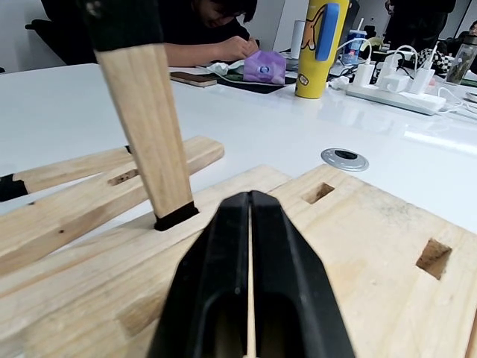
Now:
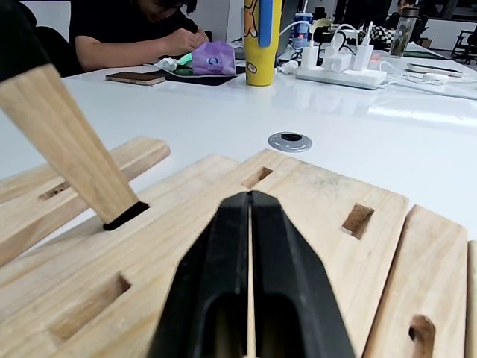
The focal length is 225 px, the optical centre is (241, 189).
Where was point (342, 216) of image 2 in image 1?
[417, 250]
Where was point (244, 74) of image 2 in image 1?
[293, 85]
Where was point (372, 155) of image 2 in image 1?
[435, 186]
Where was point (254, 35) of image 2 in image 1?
[312, 48]
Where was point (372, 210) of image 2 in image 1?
[449, 249]
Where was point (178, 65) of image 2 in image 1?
[229, 70]
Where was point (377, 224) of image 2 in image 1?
[457, 265]
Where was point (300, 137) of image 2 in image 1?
[356, 156]
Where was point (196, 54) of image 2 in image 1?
[249, 62]
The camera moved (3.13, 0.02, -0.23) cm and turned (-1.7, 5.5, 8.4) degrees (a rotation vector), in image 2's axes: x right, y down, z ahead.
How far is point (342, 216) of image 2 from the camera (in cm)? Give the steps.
In image 1: (417, 250)
Lens distortion: small
Without the rotation = (417, 250) rotated by (1.7, -5.5, -8.4) degrees = (390, 216)
Parallax in x = 390 − 342 = 48 px
Pixels from centre = 390 − 241 = 149 px
Depth = (focal length × move right − pixels from centre × move ahead) ÷ parallax = (225 × 3.13 − 149 × (-0.23)) ÷ 48 = (704.25 − (-34.27)) ÷ 48 = 738.52 ÷ 48 = 15.4 cm
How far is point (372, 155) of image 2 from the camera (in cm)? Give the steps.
In image 1: (435, 186)
Lens distortion: small
Without the rotation = (435, 186) rotated by (1.7, -5.5, -8.4) degrees = (398, 155)
Parallax in x = 398 − 372 = 26 px
Pixels from centre = 398 − 241 = 157 px
Depth = (focal length × move right − pixels from centre × move ahead) ÷ parallax = (225 × 3.13 − 157 × (-0.23)) ÷ 26 = (704.25 − (-36.11)) ÷ 26 = 740.36 ÷ 26 = 28.5 cm
